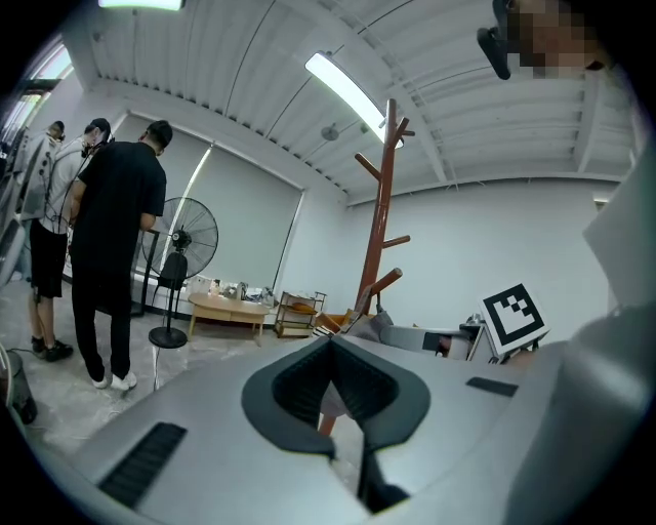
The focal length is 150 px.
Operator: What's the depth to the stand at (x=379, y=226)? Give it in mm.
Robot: 339
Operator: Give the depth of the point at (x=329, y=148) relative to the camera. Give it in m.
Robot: 2.02
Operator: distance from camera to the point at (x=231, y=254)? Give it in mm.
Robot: 2123
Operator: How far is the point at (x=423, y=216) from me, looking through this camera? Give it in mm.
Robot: 2044
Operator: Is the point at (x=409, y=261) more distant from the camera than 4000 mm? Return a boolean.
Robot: False
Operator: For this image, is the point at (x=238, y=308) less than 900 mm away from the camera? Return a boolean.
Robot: False
